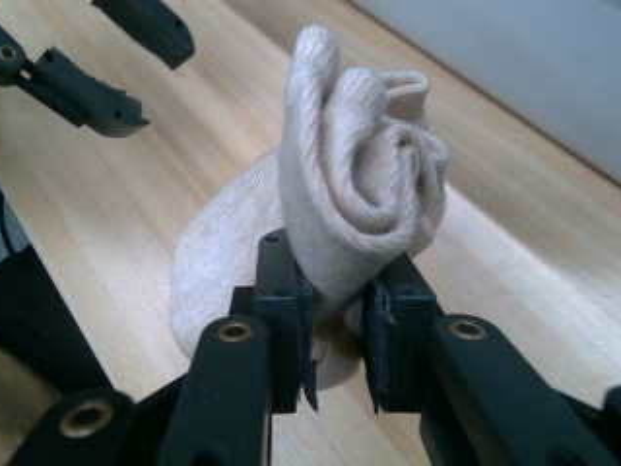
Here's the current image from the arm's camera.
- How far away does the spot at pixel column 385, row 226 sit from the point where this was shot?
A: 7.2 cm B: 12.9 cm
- A
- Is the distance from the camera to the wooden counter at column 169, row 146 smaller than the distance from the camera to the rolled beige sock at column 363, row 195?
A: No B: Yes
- A
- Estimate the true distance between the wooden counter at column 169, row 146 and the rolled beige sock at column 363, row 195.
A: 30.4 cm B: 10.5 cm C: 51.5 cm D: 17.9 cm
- D
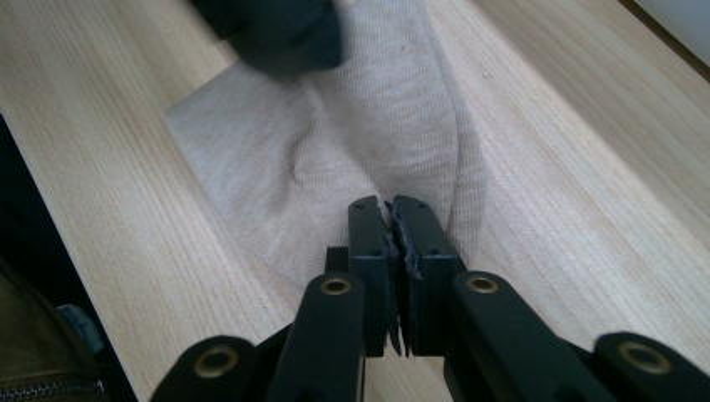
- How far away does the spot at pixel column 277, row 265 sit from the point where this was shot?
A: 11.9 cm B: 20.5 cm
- A
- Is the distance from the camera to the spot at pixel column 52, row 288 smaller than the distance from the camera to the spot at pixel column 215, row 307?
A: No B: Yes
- A
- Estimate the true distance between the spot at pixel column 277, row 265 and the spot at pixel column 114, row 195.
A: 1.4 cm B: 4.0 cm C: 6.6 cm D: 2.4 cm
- C
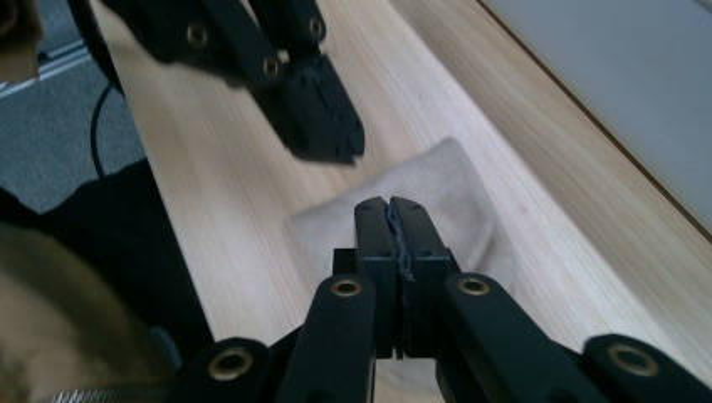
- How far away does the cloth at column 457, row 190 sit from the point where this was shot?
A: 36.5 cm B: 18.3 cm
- B
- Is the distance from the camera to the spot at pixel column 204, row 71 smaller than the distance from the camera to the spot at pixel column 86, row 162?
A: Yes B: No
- A
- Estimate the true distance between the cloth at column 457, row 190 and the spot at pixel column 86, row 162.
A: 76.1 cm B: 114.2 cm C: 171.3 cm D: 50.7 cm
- B
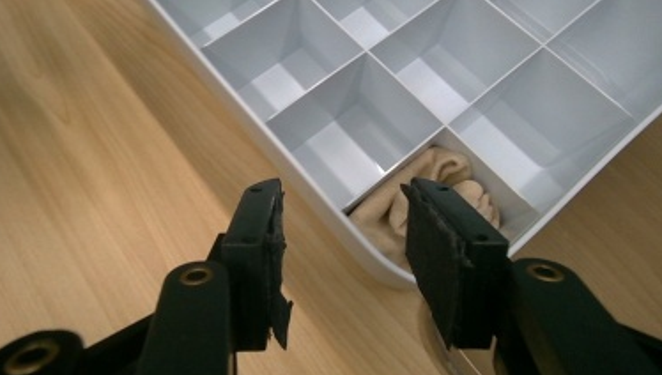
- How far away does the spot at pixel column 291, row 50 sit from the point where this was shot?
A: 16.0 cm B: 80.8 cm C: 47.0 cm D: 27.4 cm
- D
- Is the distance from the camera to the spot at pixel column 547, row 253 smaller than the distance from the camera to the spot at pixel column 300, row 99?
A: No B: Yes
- A
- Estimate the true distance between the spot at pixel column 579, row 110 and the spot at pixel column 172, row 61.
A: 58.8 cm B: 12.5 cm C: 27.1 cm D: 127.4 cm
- C
